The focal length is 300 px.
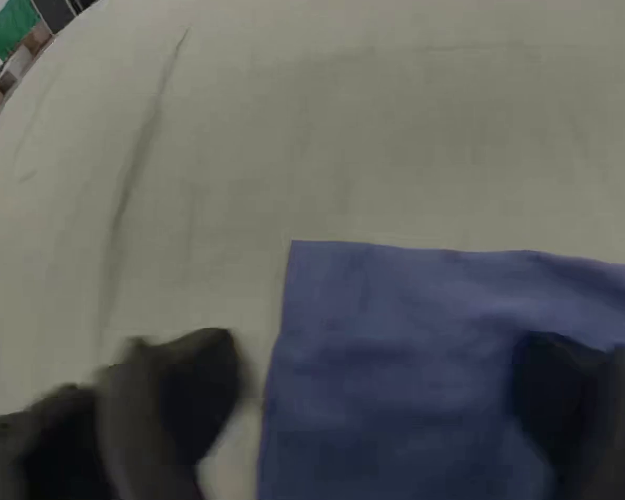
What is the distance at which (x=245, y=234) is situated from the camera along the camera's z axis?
4.65 inches

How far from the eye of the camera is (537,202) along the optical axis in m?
0.090

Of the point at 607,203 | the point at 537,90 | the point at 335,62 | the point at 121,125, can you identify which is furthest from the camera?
the point at 121,125

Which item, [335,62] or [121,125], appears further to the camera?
[121,125]

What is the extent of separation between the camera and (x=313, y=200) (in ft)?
0.376

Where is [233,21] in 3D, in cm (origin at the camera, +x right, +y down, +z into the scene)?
(-7.5, -17.6, 19.0)

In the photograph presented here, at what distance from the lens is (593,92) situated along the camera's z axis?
0.093m

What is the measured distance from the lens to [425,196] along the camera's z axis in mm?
103

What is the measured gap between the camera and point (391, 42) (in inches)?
5.36

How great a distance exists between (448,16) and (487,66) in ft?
0.191

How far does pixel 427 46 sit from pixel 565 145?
93 mm

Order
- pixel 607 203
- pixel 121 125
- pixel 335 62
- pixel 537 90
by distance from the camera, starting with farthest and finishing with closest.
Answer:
pixel 121 125 → pixel 335 62 → pixel 537 90 → pixel 607 203

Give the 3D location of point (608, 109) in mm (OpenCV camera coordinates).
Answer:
(151, -67, 88)

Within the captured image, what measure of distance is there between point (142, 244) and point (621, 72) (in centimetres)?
29.1

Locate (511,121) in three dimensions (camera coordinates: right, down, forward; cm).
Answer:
(8.7, -5.5, 10.2)

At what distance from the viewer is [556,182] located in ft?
0.292

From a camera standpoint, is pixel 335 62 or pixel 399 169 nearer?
pixel 399 169

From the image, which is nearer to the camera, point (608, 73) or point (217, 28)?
point (608, 73)

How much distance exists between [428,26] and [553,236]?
144 mm

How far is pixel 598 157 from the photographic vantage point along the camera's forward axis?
0.278 ft

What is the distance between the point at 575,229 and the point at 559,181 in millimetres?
22

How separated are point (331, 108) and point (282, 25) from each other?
0.102 meters

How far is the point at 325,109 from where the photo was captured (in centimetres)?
12.9
